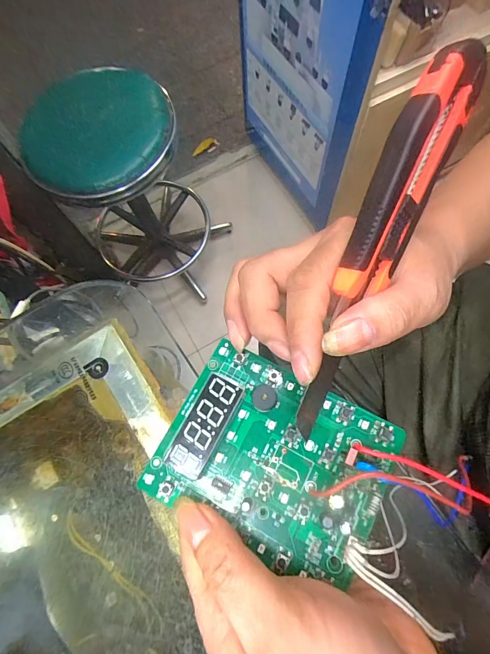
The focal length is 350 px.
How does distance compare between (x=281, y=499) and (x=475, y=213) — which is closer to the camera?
(x=281, y=499)

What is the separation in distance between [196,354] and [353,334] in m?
0.97

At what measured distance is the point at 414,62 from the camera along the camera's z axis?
0.73 m

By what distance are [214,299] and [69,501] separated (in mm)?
943

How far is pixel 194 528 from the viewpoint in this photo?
0.532 feet

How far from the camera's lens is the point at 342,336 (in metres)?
0.16

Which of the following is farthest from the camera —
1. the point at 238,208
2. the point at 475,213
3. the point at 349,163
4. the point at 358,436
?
the point at 238,208

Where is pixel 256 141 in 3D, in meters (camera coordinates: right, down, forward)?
(0.048, -0.750, 1.420)

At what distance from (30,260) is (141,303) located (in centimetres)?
60.2

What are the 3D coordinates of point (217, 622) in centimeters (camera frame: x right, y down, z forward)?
(-1.2, 12.3, 14.7)

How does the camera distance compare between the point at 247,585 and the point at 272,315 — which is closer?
the point at 247,585

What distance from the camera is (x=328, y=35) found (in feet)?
2.38

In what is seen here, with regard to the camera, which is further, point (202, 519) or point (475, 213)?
point (475, 213)

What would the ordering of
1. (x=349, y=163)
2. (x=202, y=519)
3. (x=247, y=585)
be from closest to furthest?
(x=247, y=585), (x=202, y=519), (x=349, y=163)

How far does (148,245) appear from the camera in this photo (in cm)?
118.2

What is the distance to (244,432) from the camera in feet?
0.62

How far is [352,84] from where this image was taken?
730 mm

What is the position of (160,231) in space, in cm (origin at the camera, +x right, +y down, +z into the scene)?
(-26.8, -30.2, 111.1)

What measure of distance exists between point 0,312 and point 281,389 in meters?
0.41

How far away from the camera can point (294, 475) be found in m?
0.18

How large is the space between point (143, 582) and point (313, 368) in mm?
166

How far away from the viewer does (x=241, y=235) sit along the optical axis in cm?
125.5

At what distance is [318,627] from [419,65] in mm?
963
